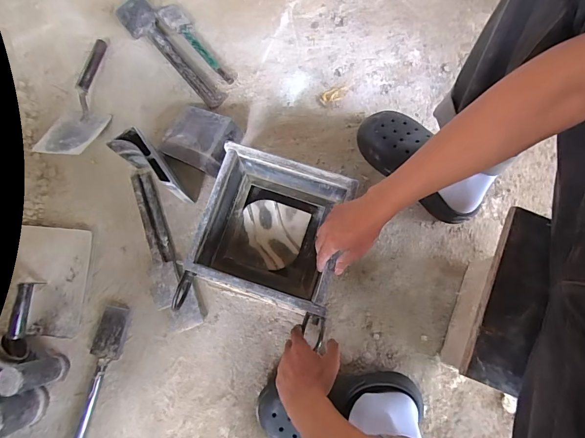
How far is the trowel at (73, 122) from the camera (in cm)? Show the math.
Edge pixels: (104, 39), (37, 152)
Real size across the line of sight ≈ 27.7 cm
Apparent size = √((104 - 37)² + (152 - 39)²) = 131 px
Focal length ≈ 340 px
Distance from the camera = focal length · real size / apparent size = 340 · 27.7 / 131 = 71.9 cm
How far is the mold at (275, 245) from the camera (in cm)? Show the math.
Edge pixels: (230, 141), (180, 307)
Real size across the line of sight ≈ 30.6 cm
Apparent size = √((230 - 180)² + (307 - 141)²) = 173 px
Distance from the camera = focal length · real size / apparent size = 340 · 30.6 / 173 = 60.1 cm
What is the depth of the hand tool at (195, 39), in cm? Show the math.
Edge pixels: (160, 6), (235, 77)
Real size across the line of sight ≈ 22.6 cm
Apparent size = √((235 - 160)² + (77 - 6)²) = 103 px
Distance from the camera = focal length · real size / apparent size = 340 · 22.6 / 103 = 74.6 cm
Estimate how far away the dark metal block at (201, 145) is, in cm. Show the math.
Edge pixels: (180, 115), (240, 142)
Real size across the line of sight ≈ 13.4 cm
Apparent size = √((240 - 180)² + (142 - 115)²) = 66 px
Distance from the camera = focal length · real size / apparent size = 340 · 13.4 / 66 = 69.0 cm
